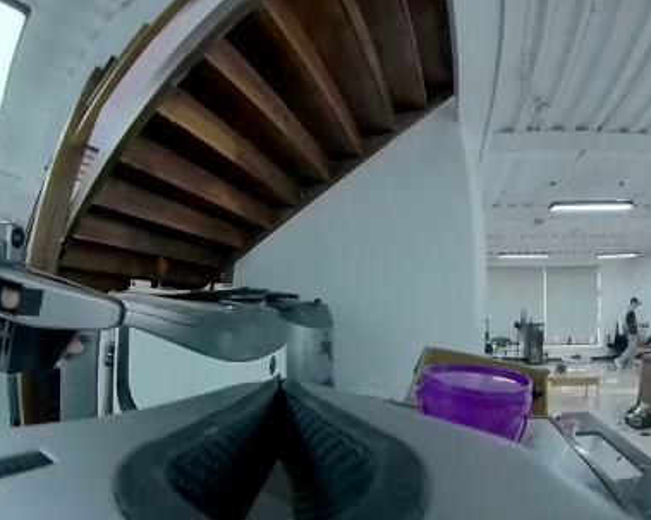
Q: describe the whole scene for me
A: A wide-angle view of a bright workshop-like room with white walls, seen past grey gripper jaws with dark textured inner surfaces. A wooden staircase is visible from below at the upper left, and a purple bucket sits in front of a brown cardboard-looking box right of center. In the background on the right, a person in a dark top and cap stands near windows with pale shades under ceiling lights.
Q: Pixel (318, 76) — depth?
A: 1.08m
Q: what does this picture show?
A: A gripper's view of a white-walled indoor workspace with a purple bucket, the underside of a wooden staircase, and a person in the far background.
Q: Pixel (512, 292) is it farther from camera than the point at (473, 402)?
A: Yes
